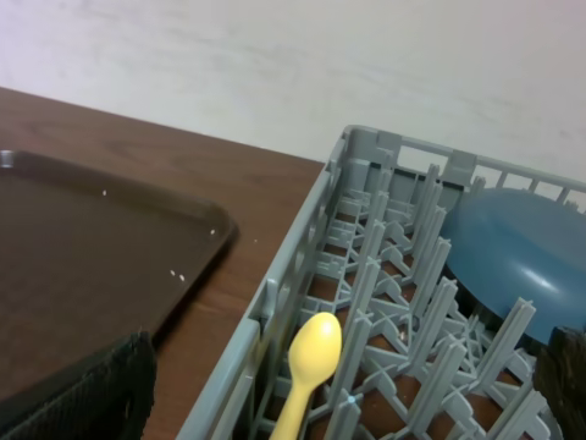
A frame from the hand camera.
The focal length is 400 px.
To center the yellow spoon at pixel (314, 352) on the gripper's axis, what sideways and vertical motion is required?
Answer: 1.8cm to the left; 11.3cm down
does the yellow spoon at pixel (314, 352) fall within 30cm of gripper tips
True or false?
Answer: true
